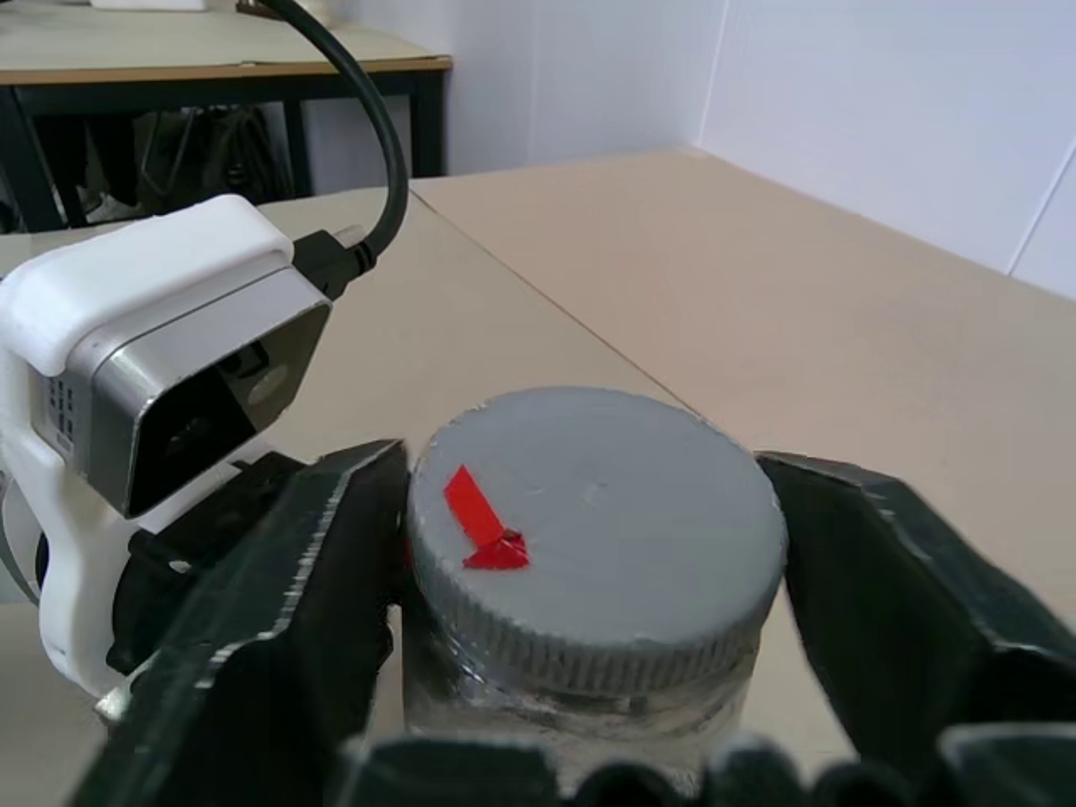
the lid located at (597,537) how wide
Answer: 4.4 cm
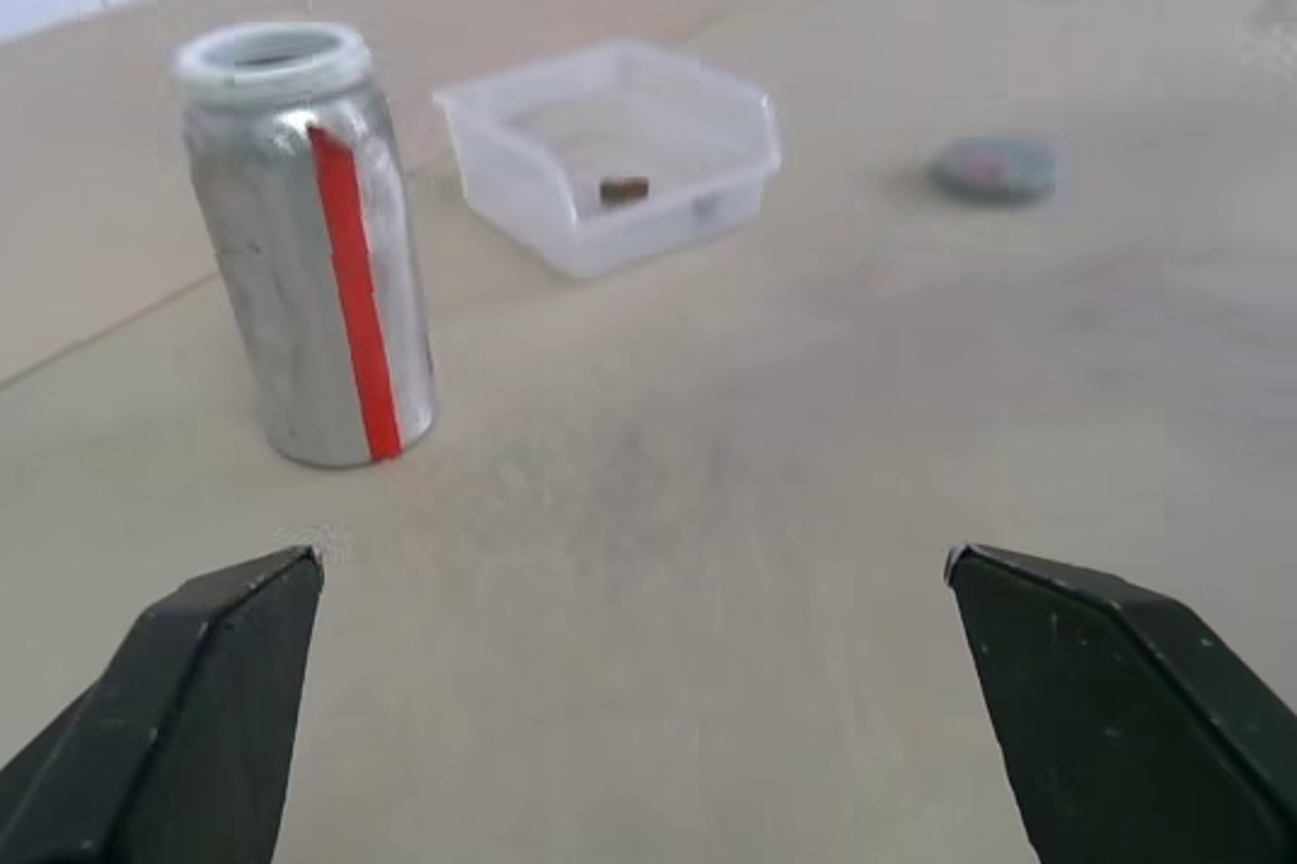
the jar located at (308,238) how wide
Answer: 5.5 cm
